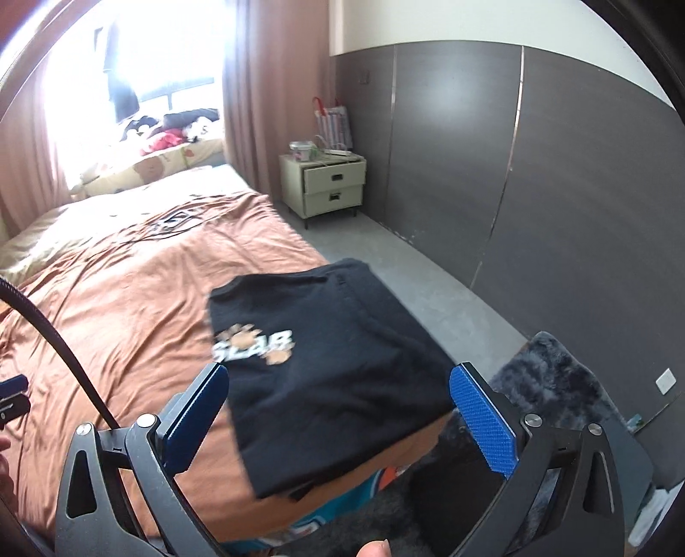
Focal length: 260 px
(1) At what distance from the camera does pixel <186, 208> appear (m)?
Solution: 0.915 m
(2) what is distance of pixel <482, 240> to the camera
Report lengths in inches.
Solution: 47.5 in
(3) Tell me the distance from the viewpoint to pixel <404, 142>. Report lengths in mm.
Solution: 1406 mm
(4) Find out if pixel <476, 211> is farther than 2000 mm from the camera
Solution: no
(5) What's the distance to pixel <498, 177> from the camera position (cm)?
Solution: 100.1 cm
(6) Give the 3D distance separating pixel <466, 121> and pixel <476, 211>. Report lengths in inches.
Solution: 17.9 in
